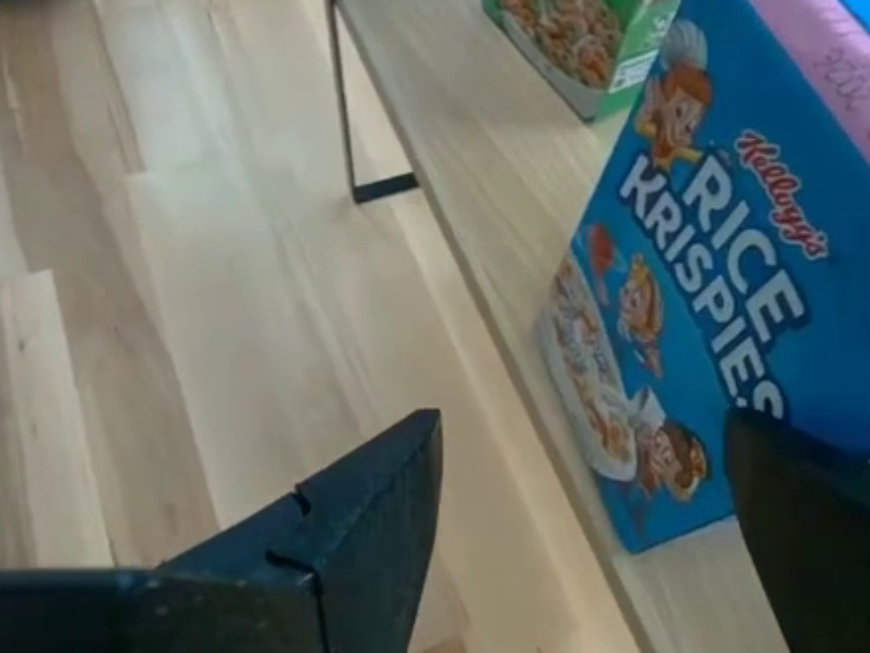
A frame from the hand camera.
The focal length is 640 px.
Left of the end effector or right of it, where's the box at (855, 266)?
right

